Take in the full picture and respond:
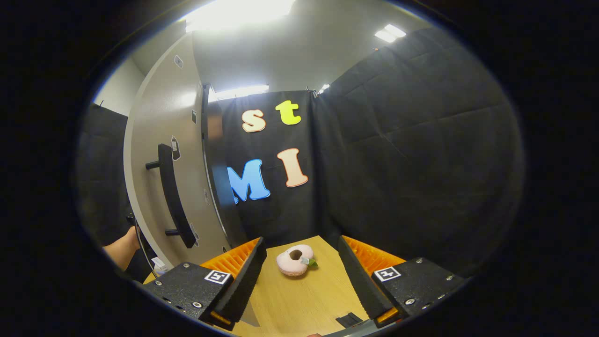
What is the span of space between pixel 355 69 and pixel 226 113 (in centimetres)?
101.5

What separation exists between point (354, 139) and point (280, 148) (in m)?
0.505

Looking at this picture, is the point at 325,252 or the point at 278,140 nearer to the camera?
the point at 325,252

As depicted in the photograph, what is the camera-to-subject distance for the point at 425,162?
45.3 cm

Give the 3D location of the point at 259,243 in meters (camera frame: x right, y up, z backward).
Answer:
(-0.042, -0.082, -0.131)

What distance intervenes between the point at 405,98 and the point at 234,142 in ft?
3.518

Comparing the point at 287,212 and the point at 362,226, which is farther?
the point at 287,212

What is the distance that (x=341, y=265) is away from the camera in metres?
0.492

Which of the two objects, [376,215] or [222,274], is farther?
[376,215]

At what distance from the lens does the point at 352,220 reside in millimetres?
836

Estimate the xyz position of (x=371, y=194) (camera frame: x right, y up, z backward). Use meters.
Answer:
(0.380, -0.139, -0.722)

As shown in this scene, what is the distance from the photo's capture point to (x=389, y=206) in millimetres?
620

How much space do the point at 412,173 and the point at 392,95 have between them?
43.4cm

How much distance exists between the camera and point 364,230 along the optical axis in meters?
0.741

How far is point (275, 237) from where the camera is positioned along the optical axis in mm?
913

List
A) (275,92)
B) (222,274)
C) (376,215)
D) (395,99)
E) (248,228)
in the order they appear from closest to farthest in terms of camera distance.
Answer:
(222,274)
(395,99)
(376,215)
(248,228)
(275,92)

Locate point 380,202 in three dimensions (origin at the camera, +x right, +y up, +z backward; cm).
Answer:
(40.8, -17.7, -67.1)

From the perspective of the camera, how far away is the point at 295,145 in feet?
3.499

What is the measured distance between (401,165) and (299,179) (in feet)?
2.146

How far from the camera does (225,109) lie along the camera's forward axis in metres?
1.004

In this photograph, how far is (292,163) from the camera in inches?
40.44

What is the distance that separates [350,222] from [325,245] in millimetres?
247

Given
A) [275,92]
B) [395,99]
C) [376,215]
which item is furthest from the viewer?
[275,92]
